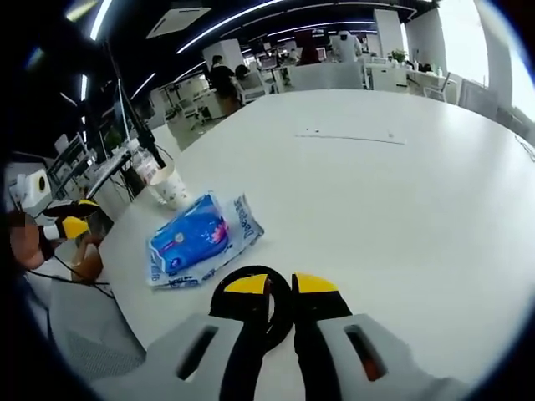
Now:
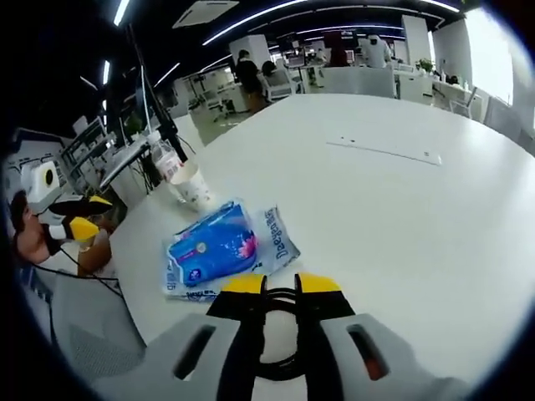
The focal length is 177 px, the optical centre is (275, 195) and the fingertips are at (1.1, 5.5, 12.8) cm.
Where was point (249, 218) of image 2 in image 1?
[219, 206]
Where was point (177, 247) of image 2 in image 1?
[158, 239]
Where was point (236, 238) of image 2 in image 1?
[209, 225]
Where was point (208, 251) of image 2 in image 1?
[185, 241]
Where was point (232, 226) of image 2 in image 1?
[205, 215]
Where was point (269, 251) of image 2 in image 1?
[238, 233]
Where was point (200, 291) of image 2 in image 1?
[180, 278]
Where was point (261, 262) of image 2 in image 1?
[231, 244]
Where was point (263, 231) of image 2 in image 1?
[232, 217]
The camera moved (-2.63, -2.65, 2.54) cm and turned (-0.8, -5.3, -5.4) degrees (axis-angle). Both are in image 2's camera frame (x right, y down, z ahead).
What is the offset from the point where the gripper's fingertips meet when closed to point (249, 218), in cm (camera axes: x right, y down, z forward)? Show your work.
In image 1: (219, 206)
Lens distortion: small
With the camera's turn undone = (219, 206) rotated by (0.8, 5.3, 5.4) degrees = (236, 199)
Disparity in y = 199 - 218 = -19 px
Pixels from centre = 199 - 195 = 4 px
Depth = (focal length * move down - pixels from centre * move ahead) / disparity = (177 * (-2.65) - 4 * 2.54) / (-19) = (-469.05 - 10.16) / (-19) = -479.21 / (-19) = 25.2 cm
Right of the camera = (x - centre x) * depth / focal length = (249 - 275) * 25.2 / 177 = -3.7 cm
Down from the camera = (y - centre y) * depth / focal length = (218 - 195) * 25.2 / 177 = 3.3 cm
Offset = (right, down, depth) - fingertips = (-3.7, 3.3, 25.2) - (1.1, 5.5, 12.8) = (-4.8, -2.2, 12.4) cm
Would the fingertips close on that exact spot? no
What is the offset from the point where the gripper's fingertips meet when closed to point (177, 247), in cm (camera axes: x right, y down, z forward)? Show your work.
In image 1: (158, 239)
Lens distortion: too large to triangulate
Depth by eye: about 21.7 cm
Right of the camera: about -14.0 cm
Down from the camera: about 7.5 cm
Offset = (right, down, depth) - fingertips = (-14.0, 7.5, 21.7) - (1.1, 5.5, 12.8) = (-15.1, 2.0, 8.9) cm
Would the fingertips close on that exact spot? no
